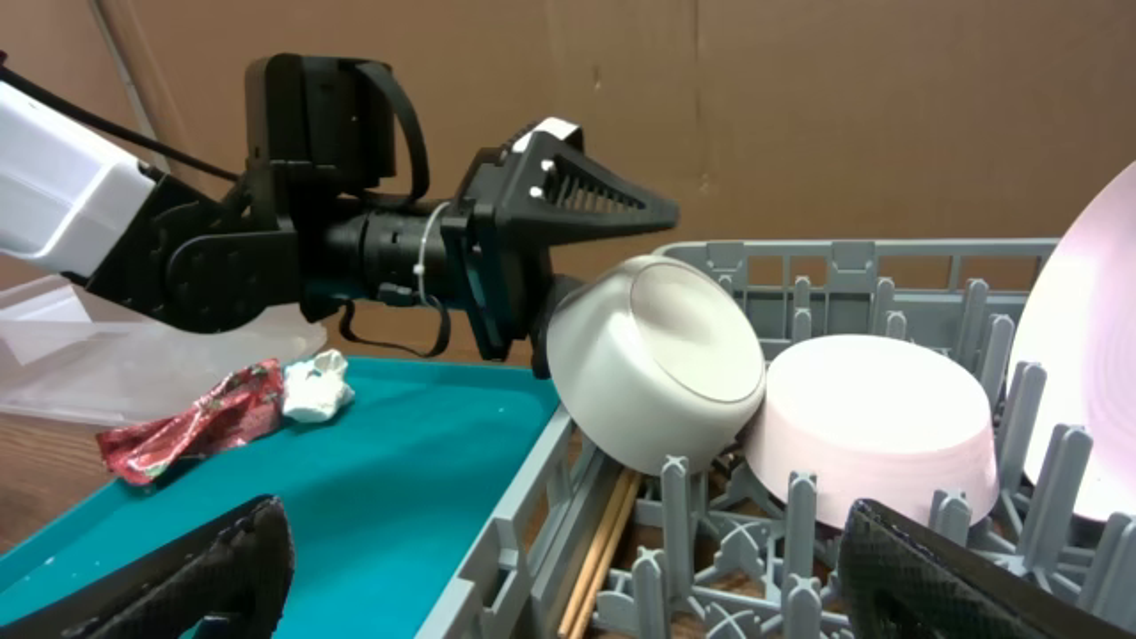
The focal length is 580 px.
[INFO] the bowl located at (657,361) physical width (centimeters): 10.6
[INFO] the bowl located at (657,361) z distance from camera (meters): 0.266
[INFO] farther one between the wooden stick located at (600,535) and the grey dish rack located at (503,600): wooden stick
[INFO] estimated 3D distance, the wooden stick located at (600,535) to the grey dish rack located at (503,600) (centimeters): 9.3
